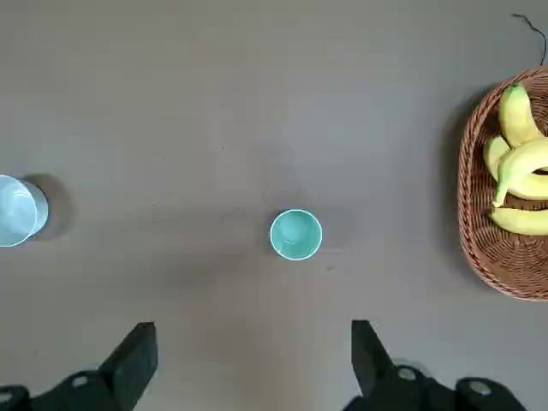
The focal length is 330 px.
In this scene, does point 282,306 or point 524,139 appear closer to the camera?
point 524,139

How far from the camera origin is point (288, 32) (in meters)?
0.537

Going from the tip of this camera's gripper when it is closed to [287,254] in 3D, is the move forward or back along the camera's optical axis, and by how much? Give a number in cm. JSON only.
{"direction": "forward", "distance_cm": 36.2}

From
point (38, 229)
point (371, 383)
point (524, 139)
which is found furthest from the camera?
point (38, 229)

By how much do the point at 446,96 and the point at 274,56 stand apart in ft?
0.951

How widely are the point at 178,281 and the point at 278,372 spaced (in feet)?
0.816

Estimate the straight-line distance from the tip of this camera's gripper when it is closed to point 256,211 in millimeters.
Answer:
422

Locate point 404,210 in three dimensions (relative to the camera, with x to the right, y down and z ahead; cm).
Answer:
(22.1, 0.6, 56.6)

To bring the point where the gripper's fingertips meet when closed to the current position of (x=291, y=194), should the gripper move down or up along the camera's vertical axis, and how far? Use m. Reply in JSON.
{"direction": "up", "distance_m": 0.075}

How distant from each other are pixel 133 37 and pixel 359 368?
1.981 feet

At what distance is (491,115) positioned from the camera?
0.516 m

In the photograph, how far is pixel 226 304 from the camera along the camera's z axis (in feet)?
1.952

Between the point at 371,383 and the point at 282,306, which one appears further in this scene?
the point at 282,306

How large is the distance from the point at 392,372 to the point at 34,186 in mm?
651

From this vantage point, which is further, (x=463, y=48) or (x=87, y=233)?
(x=87, y=233)

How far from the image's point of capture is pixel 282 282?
1.928ft

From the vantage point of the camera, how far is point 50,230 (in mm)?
586

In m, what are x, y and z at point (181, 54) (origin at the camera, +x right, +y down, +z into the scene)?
(-0.156, -0.252, 0.546)

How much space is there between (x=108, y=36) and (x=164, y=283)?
0.431 m

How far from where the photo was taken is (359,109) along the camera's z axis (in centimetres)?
54.8

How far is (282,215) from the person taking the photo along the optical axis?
0.545 meters

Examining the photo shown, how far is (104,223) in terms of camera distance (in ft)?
1.911

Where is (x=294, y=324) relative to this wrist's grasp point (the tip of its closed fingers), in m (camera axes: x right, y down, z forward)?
(0.043, 0.158, 0.441)

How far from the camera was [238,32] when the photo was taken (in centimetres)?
53.9

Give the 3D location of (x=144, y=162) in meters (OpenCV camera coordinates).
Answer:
(-0.225, -0.077, 0.568)

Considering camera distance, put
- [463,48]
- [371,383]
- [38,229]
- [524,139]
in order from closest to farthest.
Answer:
[371,383] < [524,139] < [463,48] < [38,229]

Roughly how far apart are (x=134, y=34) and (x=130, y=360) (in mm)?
575
